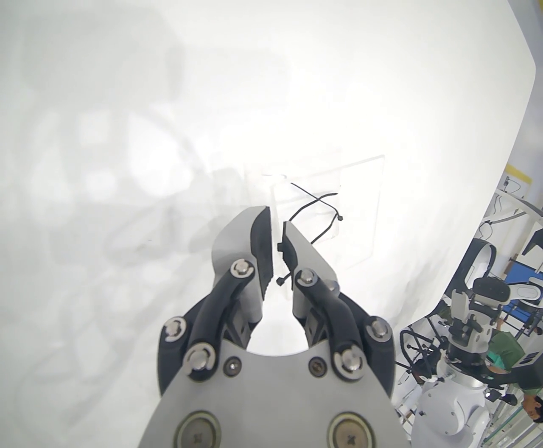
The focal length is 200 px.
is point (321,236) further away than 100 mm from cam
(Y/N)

Y

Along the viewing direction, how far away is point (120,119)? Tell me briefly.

Roughly 106 mm.

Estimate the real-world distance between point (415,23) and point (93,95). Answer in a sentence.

I get 258 mm.

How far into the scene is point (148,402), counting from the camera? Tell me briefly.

Somewhere near 191 mm.

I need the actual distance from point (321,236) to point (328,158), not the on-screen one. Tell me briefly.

approx 77 mm

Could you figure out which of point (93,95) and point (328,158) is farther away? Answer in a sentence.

My answer is point (328,158).

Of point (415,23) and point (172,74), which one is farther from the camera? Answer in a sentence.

Point (415,23) is the more distant one.

